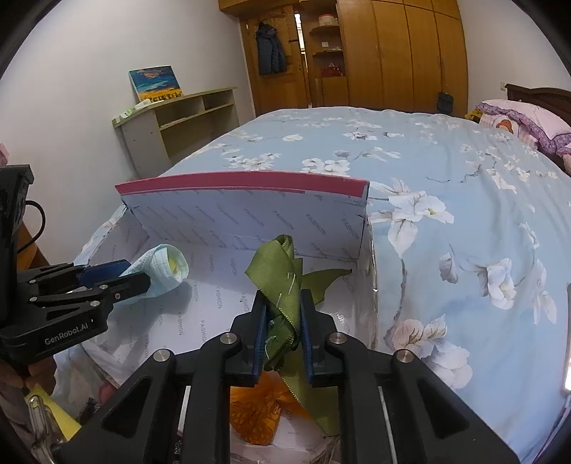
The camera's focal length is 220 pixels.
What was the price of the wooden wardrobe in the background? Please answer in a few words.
Cannot be determined from the photo.
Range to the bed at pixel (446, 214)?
Around 22.6 centimetres
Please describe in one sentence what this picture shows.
A black gripper is positioned in front of an open container holding several pieces of soft material, which rests on a bed with a floral cover in a bedroom.
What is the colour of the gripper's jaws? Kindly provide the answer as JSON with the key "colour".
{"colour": "black"}
